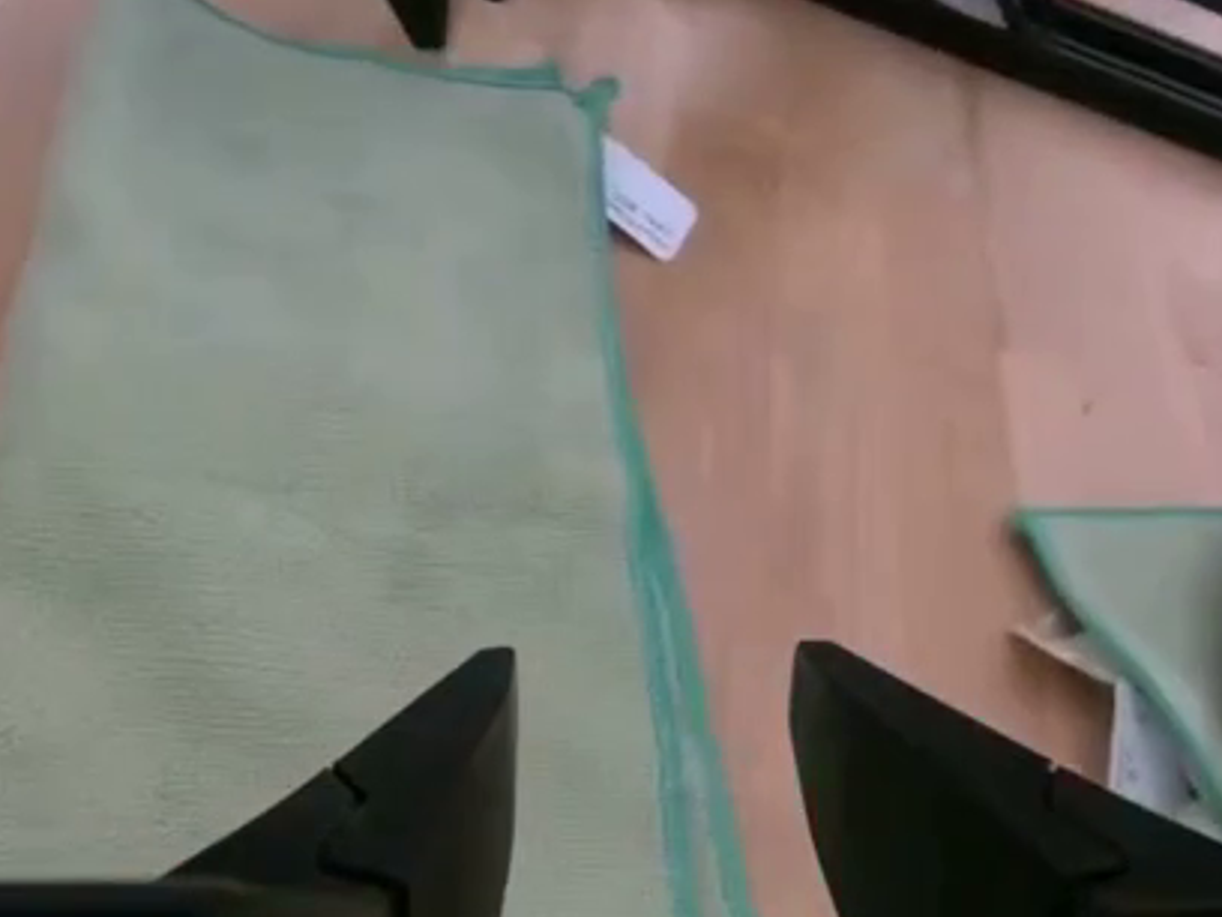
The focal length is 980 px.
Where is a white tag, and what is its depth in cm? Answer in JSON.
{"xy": [651, 211], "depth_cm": 35.3}
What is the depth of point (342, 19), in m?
0.366
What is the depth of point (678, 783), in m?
0.240
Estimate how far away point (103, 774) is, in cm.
20.4
